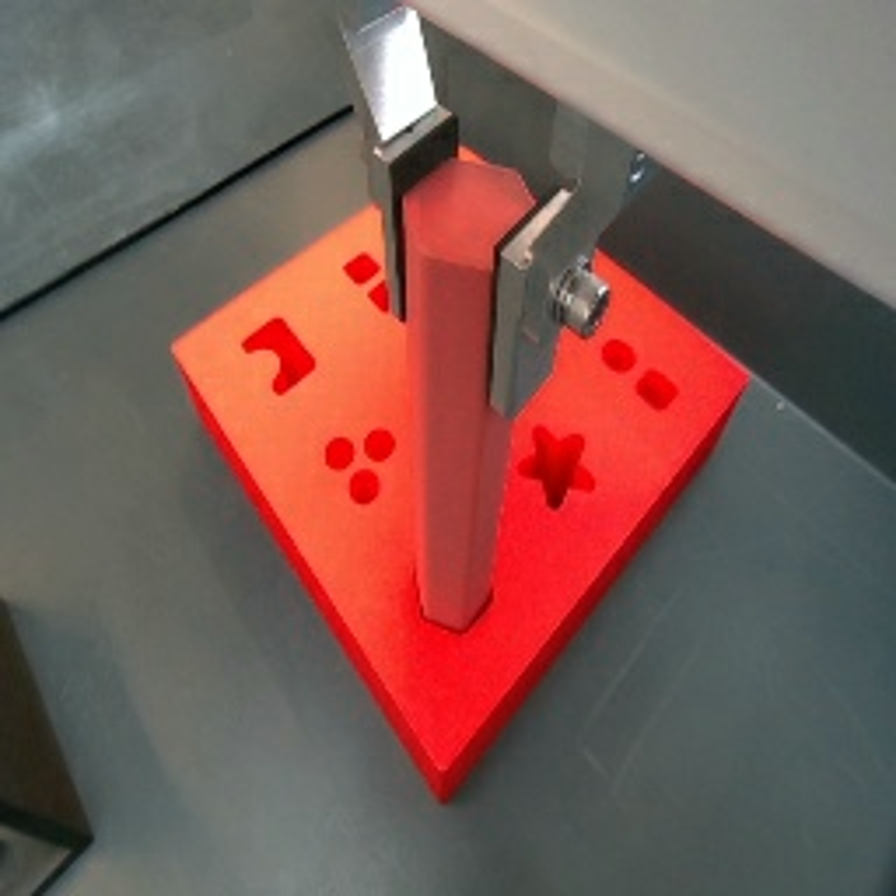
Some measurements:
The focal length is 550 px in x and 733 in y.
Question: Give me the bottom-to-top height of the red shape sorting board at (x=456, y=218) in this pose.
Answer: About 0.188 meters

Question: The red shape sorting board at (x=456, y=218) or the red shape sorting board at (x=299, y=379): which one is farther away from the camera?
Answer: The red shape sorting board at (x=299, y=379)

